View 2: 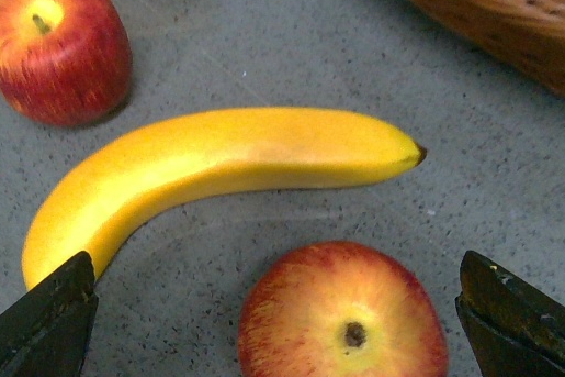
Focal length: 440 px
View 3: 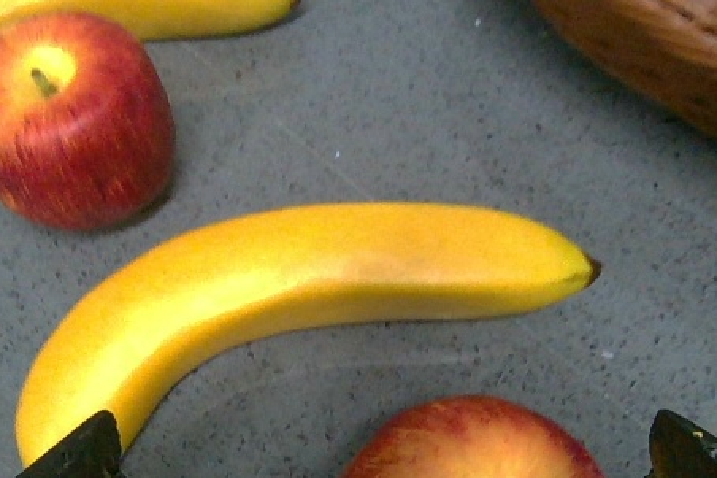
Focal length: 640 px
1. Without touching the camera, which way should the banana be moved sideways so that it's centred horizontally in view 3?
right
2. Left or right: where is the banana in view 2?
left
